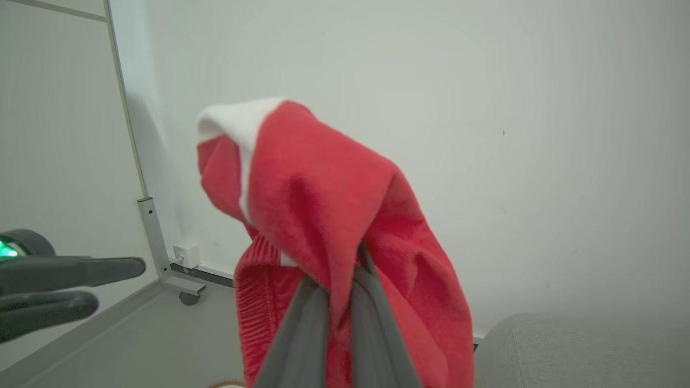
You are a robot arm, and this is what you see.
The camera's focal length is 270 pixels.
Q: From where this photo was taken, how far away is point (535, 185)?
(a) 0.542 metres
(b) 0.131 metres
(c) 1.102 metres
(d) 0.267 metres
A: (a) 0.542 metres
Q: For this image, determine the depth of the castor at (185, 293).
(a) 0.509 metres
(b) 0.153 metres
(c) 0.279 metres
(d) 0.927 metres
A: (d) 0.927 metres
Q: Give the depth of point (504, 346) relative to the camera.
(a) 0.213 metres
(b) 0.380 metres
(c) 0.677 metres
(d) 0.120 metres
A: (b) 0.380 metres
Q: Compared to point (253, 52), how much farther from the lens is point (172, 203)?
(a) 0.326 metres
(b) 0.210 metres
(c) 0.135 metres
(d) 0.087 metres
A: (a) 0.326 metres
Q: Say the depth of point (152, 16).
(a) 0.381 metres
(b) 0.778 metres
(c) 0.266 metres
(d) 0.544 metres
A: (b) 0.778 metres
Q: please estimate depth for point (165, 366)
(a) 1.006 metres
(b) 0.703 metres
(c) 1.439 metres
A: (b) 0.703 metres
